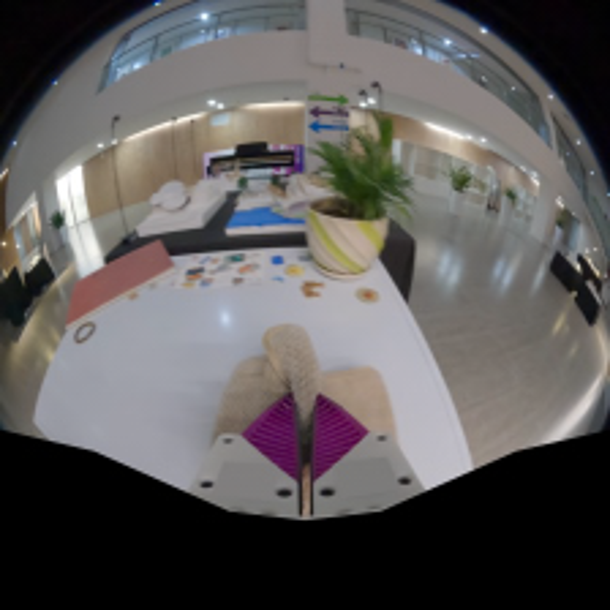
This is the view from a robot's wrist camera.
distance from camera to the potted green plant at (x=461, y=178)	351.7 cm
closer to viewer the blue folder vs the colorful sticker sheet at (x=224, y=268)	The colorful sticker sheet
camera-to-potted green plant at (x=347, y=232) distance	42.3 cm
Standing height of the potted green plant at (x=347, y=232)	32.6 cm
